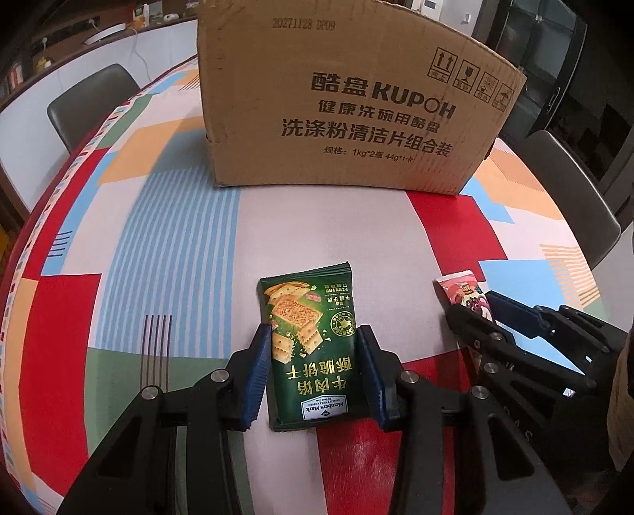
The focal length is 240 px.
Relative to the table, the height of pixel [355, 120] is 2.5 inches.
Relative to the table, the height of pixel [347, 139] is 1.9 inches.
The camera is 5.0 inches above the table.
